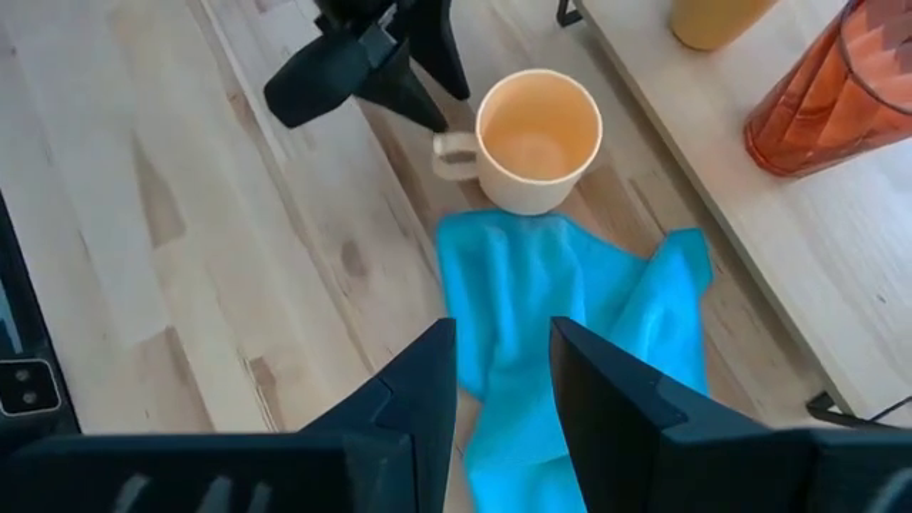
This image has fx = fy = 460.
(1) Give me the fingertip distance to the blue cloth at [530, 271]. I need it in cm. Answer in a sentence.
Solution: Right now, the blue cloth at [530, 271] is 27.6 centimetres from the gripper tips.
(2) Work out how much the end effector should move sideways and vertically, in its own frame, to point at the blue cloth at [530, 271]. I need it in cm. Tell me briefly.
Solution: It's 4.3 centimetres right and 8.9 centimetres down.
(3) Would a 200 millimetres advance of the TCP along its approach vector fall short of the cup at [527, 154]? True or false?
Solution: true
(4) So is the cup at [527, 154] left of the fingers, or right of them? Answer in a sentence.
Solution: To reach the cup at [527, 154], the hand has to go right.
